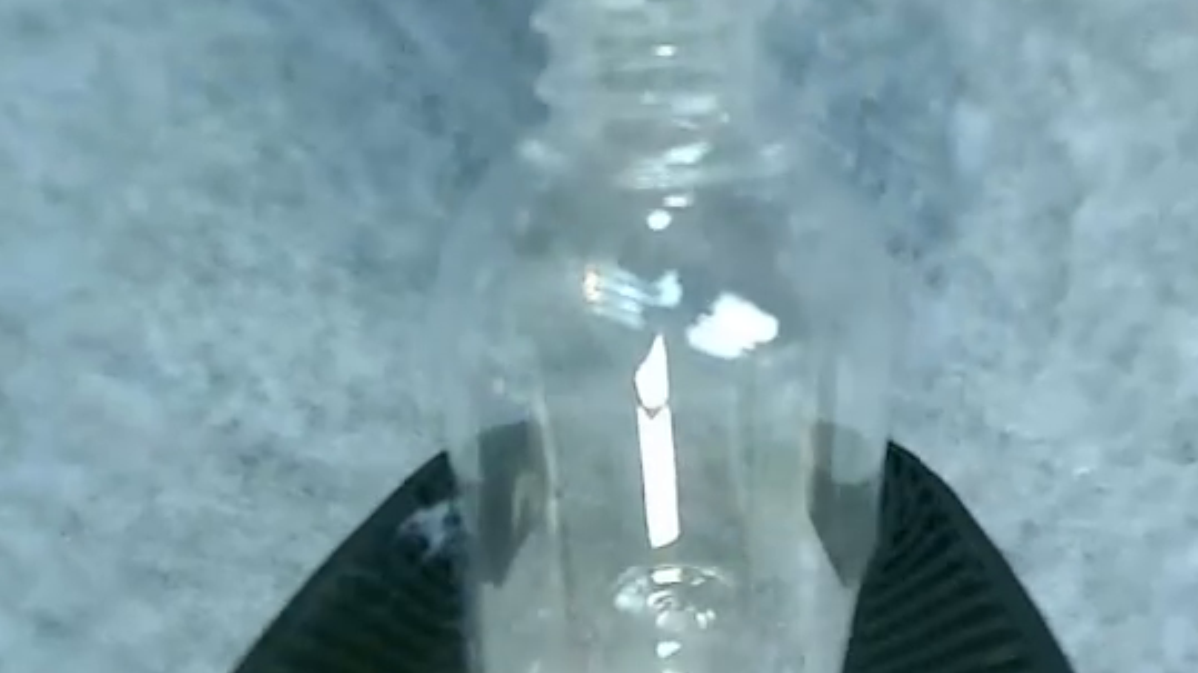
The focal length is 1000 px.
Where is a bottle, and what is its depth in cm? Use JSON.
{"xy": [661, 320], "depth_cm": 10.5}
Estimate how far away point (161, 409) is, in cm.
12.9
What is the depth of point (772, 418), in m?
0.111
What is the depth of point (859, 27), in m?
0.097
